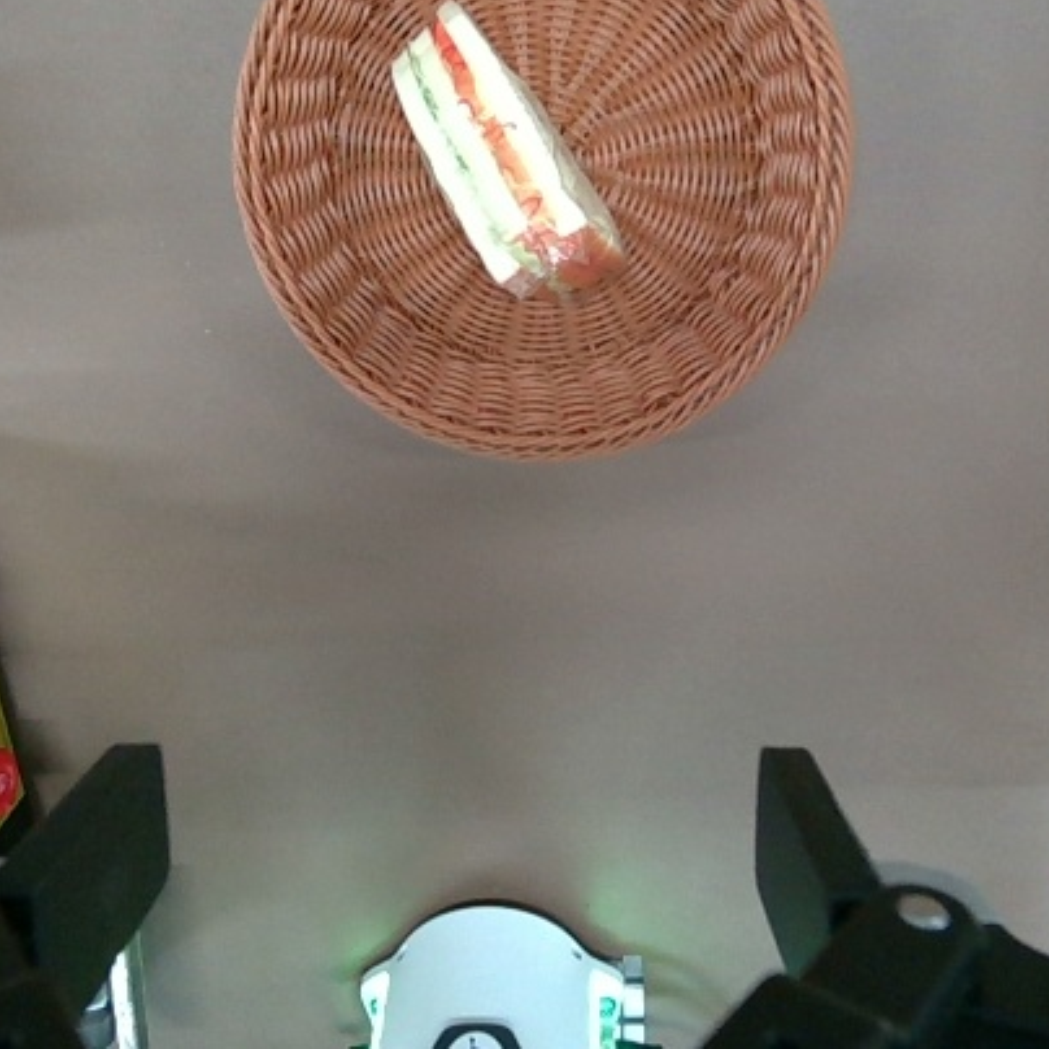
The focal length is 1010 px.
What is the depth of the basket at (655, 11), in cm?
47.6
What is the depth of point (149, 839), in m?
0.144
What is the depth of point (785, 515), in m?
0.594
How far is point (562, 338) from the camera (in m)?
0.549
